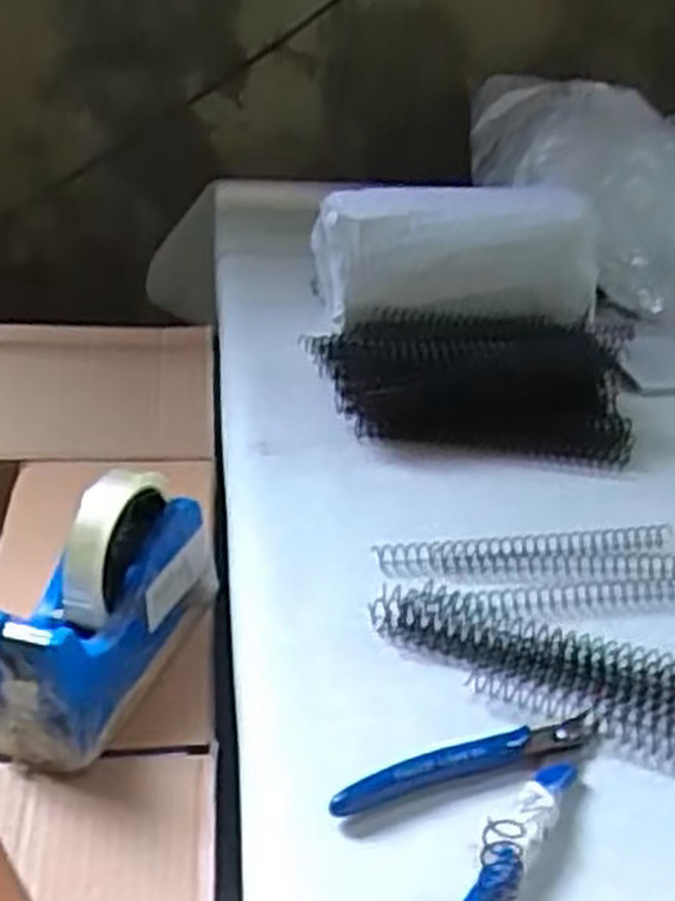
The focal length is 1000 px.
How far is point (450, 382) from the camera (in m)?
0.61
